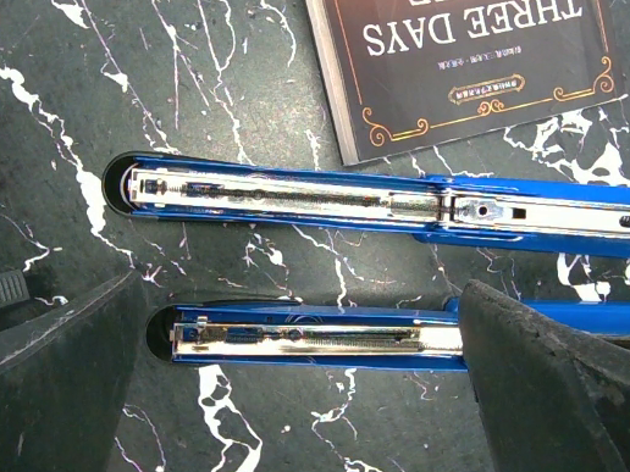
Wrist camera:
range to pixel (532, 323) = 106 mm.
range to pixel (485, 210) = 231 mm.
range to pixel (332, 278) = 249 mm.
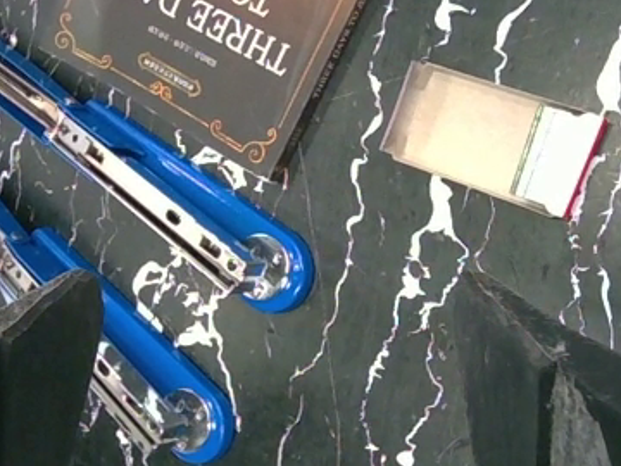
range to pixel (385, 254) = 307 mm.
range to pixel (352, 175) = 314 mm.
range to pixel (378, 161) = 308 mm.
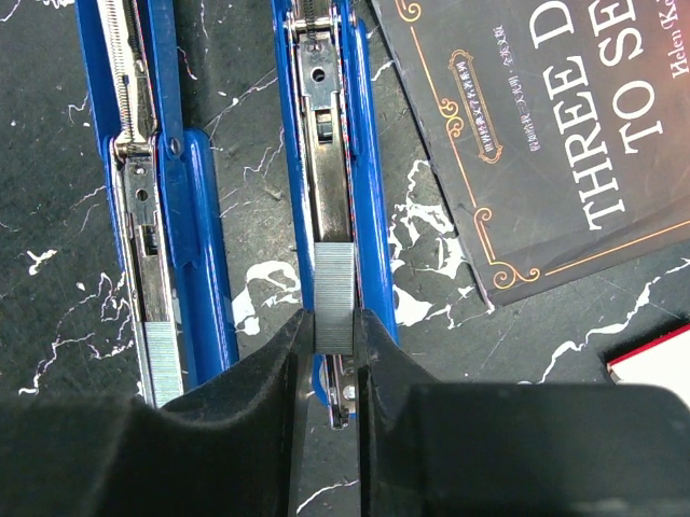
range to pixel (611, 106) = 155 mm.
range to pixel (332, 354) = 146 mm.
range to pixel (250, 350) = 197 mm.
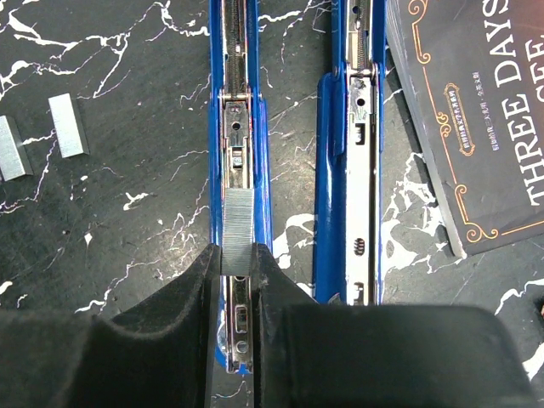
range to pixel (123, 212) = 205 mm.
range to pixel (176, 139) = 206 mm.
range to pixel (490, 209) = 201 mm.
